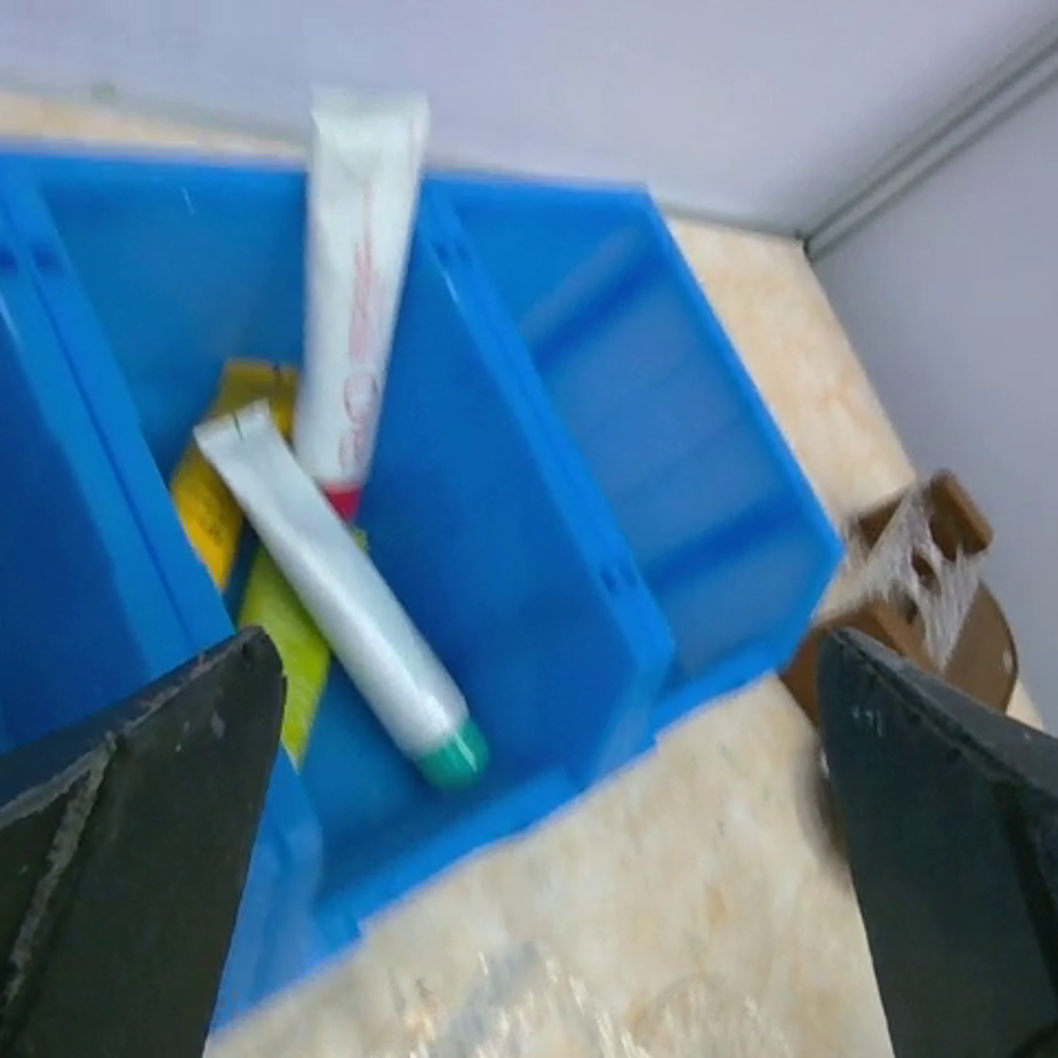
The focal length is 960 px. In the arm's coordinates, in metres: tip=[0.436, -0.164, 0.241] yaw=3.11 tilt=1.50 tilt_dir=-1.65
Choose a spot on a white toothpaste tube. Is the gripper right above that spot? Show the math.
White toothpaste tube: pixel (384, 655)
Spot straight below the gripper: (142, 921)
Offset right in the picture ≈ 0.054 m
Offset up in the picture ≈ 0.094 m
Picture right, in the arm's axes = (cos(yaw), sin(yaw)) = (cos(3.11), sin(3.11)) = (-1.000, 0.032)
Picture up, in the arm's axes = (-sin(yaw), cos(yaw)) = (-0.032, -1.000)
Move = offset right × picture right + offset up × picture up = 0.054 × (-1.000, 0.032) + 0.094 × (-0.032, -1.000) = (-0.057, -0.092) m
Goal = tip + move = (0.436, -0.164) + (-0.057, -0.092) = (0.379, -0.256) m
Distance to move = √((-0.057)² + (-0.092)²) = 0.108 m
Lined up (within 0.02 m)? 0.108 ≥ 0.02, so no
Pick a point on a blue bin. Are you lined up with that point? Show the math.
Blue bin: pixel (164, 241)
Spot straight below the gripper: (142, 921)
Offset right in the picture ≈ -0.067 m, ignoring height (the point only appears right of the landing spot because of the viewpoint)
Offset up in the picture ≈ 0.177 m
Picture right, in the arm's axes = (cos(yaw), sin(yaw)) = (cos(3.11), sin(3.11)) = (-1.000, 0.032)
Picture up, in the arm's axes = (-sin(yaw), cos(yaw)) = (-0.032, -1.000)
Move = offset right × picture right + offset up × picture up = -0.067 × (-1.000, 0.032) + 0.177 × (-0.032, -1.000) = (0.061, -0.179) m
Goal = tip + move = (0.436, -0.164) + (0.061, -0.179) = (0.497, -0.343) m
Distance to move = √(0.061² + (-0.179)²) = 0.189 m
Lined up (within 0.02 m)? 0.189 ≥ 0.02, so no
